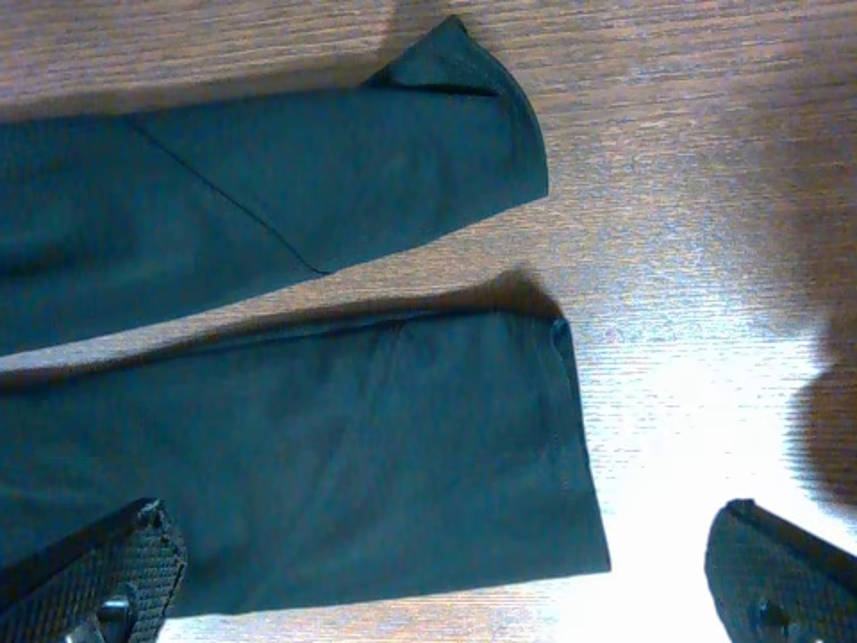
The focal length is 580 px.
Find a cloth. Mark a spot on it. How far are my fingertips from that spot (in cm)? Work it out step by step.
Where the fingertips would meet: pixel (439, 532), depth: about 9.5 cm
Cloth: pixel (75, 229), depth: about 23.4 cm
Ahead = object depth - fingertip depth = 23.4 - 9.5 = 13.9 cm
Right of the fingertips: about -14.8 cm
Down from the fingertips: about -7.2 cm
Total distance = sqrt(ahead^2 + right^2 + down^2) = sqrt(13.9^2 + (-14.8)^2 + (-7.2)^2) = 21.5 cm
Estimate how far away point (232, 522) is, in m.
0.271
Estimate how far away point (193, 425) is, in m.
0.259
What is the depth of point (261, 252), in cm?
23.0
